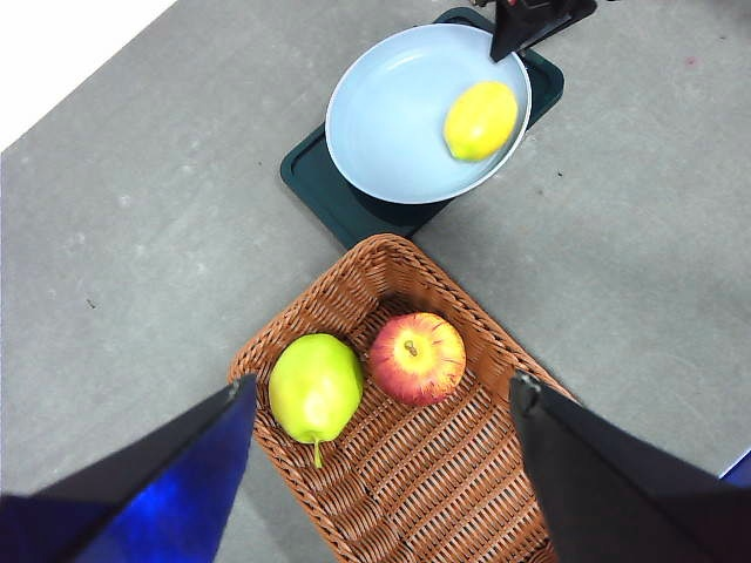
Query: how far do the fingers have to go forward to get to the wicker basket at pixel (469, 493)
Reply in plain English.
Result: About 8.7 inches, forward only.
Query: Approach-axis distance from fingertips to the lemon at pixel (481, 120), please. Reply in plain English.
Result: About 15.4 inches, forward only.
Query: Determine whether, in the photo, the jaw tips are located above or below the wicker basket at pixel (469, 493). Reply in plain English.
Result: The jaw tips appear above the wicker basket at pixel (469, 493) in the photo.
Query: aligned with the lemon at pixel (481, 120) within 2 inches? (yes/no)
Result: No.
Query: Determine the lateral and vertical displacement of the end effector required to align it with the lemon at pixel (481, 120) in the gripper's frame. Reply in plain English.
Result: To line the gripper up with the lemon at pixel (481, 120) in its own frame, it should move 3.5 inches to the right and 1.6 inches up.
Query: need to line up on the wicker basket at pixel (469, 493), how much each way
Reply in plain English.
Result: Move 2.6 inches to the right and 9.1 inches down.
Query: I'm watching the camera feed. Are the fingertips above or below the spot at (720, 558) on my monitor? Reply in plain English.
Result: In the frame, the fingertips are above the spot at (720, 558).
